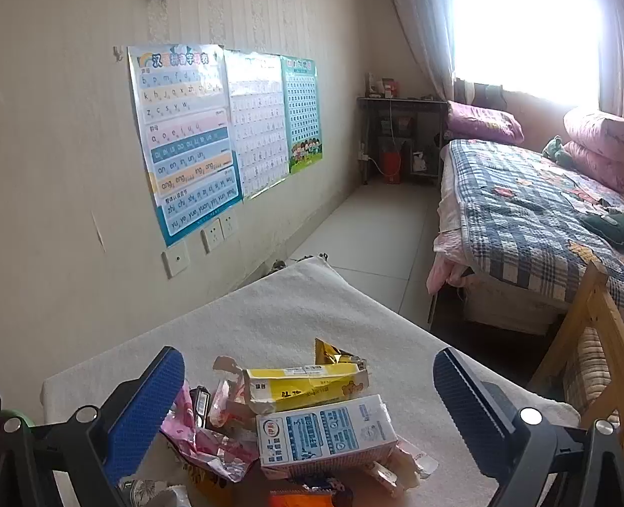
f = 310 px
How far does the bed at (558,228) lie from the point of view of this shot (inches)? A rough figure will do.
Around 23 inches

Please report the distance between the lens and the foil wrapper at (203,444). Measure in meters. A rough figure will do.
Around 0.22 meters

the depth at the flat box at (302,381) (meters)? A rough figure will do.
Around 0.27 meters

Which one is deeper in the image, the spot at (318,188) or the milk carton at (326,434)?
The spot at (318,188)

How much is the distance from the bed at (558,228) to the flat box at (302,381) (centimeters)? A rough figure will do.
Around 72 centimeters

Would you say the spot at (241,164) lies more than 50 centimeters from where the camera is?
Yes

